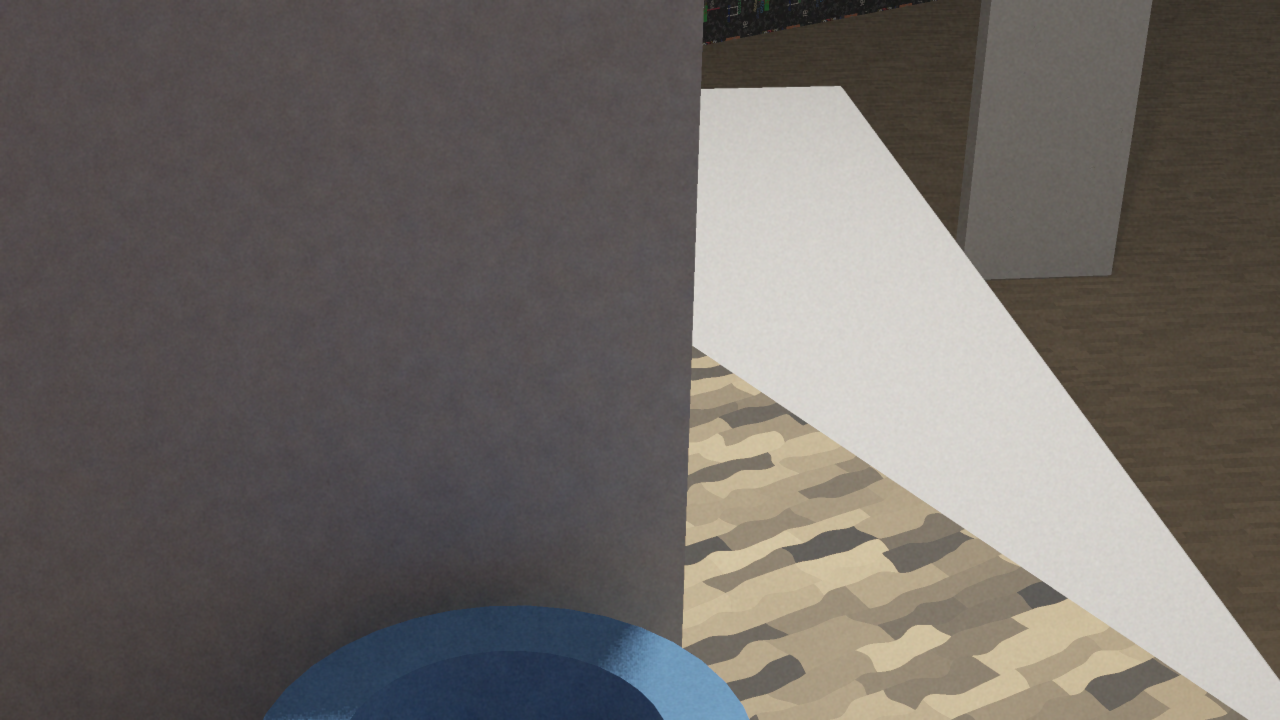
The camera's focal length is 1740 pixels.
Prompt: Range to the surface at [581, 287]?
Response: about 425 mm

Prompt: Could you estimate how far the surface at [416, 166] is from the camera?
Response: about 403 mm

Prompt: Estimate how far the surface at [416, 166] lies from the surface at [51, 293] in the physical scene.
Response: about 88 mm

